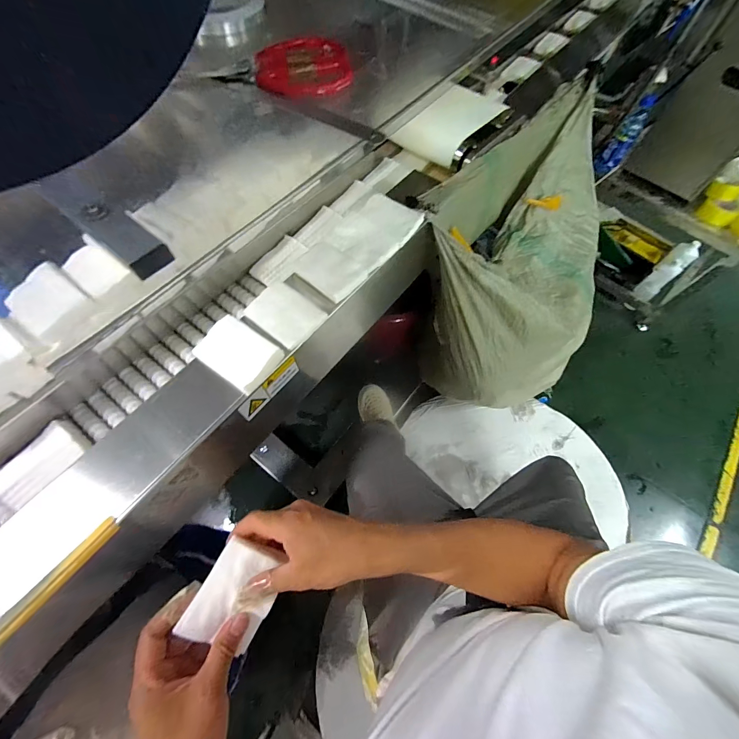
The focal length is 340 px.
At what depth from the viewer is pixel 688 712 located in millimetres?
173

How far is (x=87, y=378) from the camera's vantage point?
499 millimetres

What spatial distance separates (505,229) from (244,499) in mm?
1322

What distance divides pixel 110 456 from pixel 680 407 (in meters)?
1.942

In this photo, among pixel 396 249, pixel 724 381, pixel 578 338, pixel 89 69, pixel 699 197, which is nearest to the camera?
pixel 89 69

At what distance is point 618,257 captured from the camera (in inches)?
64.85

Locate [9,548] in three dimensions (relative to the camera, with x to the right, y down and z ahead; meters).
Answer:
(-0.410, 0.204, 0.387)

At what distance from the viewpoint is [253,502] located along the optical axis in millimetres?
1348

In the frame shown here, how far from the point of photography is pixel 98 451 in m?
0.426

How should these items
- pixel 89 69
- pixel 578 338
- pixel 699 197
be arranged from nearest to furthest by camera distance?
pixel 89 69 < pixel 578 338 < pixel 699 197

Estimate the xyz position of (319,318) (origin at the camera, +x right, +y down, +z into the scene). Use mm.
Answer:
(-71, -72, 478)

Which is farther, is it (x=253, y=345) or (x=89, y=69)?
(x=253, y=345)

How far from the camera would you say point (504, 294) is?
75.5 centimetres

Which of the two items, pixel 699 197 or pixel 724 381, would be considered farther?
pixel 724 381

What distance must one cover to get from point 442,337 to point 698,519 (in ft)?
3.989

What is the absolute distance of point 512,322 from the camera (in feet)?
2.731

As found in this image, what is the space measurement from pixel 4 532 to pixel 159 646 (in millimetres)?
231

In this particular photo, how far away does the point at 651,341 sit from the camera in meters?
1.526

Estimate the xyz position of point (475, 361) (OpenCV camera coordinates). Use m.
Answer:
(0.296, -0.023, 0.951)

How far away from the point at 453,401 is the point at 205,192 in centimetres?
112.6

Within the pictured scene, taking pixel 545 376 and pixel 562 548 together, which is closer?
pixel 562 548

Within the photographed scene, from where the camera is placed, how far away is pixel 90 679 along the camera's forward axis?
1.779ft

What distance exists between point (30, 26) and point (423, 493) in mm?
693
